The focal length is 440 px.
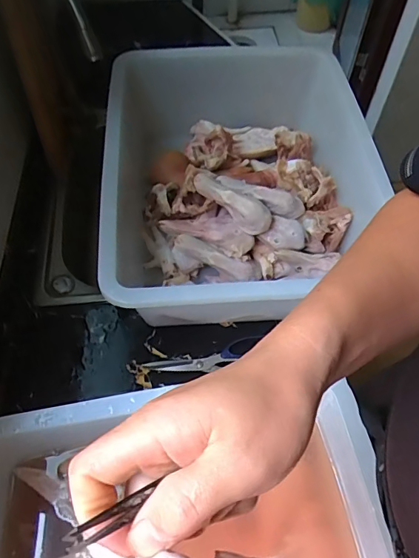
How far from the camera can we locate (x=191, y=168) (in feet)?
2.12

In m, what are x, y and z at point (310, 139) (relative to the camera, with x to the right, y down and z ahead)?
(0.169, -0.233, 0.731)

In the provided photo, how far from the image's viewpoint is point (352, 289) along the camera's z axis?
10.18 inches

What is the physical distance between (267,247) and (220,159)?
0.17 meters

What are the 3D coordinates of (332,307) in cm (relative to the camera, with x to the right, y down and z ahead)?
(6.9, 1.6, 24.7)

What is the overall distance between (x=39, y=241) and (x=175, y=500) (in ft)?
2.10

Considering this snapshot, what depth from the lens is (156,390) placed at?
43.5 centimetres

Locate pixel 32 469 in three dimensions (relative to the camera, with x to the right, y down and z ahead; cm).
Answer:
(-18.1, 19.4, 44.7)

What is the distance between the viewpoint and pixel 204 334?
0.63 metres

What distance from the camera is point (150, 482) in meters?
0.20

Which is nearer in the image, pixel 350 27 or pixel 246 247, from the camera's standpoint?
pixel 246 247

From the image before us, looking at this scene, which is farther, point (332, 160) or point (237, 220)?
point (332, 160)

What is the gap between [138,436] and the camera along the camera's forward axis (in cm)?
19.2

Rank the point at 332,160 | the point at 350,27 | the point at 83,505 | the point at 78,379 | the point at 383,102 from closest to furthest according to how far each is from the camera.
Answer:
the point at 83,505
the point at 78,379
the point at 332,160
the point at 383,102
the point at 350,27

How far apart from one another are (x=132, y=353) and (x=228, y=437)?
0.45 m

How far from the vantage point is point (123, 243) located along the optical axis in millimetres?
637

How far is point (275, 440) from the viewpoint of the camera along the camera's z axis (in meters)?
0.19

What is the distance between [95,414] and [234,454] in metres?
0.27

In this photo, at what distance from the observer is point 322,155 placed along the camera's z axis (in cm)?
75.6

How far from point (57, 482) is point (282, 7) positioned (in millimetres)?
1458

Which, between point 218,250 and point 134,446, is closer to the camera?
point 134,446

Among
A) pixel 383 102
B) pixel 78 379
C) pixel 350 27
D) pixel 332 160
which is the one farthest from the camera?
pixel 350 27

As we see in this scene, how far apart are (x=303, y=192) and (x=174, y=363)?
1.025 ft
